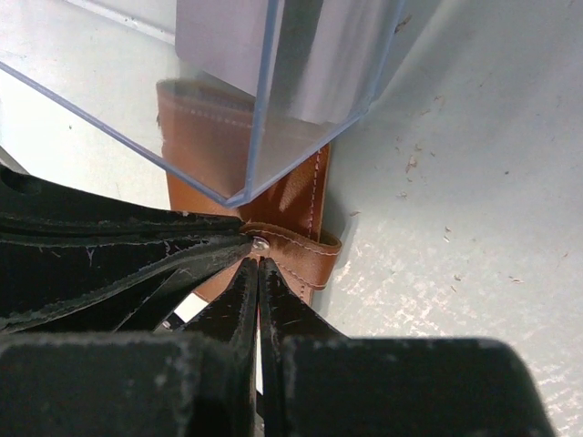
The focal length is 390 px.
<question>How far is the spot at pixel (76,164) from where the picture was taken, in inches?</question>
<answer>~9.6 in</answer>
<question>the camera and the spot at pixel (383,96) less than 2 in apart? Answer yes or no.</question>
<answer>No</answer>
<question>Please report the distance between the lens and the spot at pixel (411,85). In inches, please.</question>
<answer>~4.4 in</answer>
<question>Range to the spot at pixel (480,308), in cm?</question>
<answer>~13.4 cm</answer>
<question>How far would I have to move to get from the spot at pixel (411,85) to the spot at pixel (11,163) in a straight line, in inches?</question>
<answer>~13.1 in</answer>
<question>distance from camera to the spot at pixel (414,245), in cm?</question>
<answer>~13.6 cm</answer>
